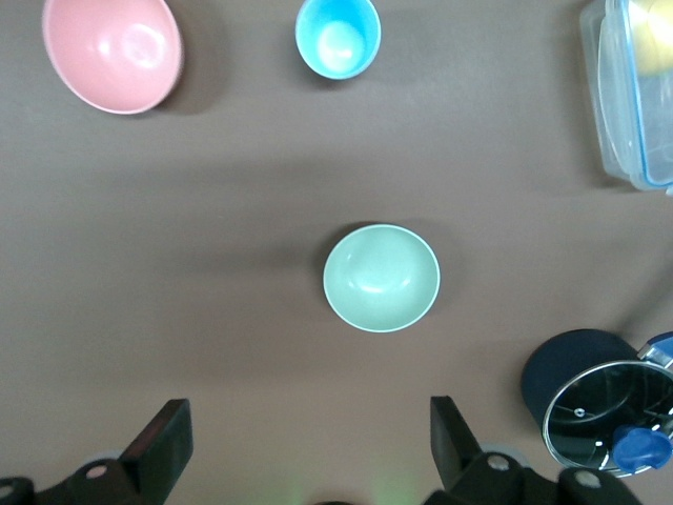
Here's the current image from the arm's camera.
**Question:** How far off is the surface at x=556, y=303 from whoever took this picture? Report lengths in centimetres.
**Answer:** 53.5 cm

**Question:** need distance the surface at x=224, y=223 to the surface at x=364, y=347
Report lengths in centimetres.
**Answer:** 25.3 cm

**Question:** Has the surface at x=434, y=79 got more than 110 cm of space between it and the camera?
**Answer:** no

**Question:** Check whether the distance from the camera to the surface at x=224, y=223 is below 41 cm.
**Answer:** no

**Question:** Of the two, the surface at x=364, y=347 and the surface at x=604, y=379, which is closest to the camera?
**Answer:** the surface at x=604, y=379

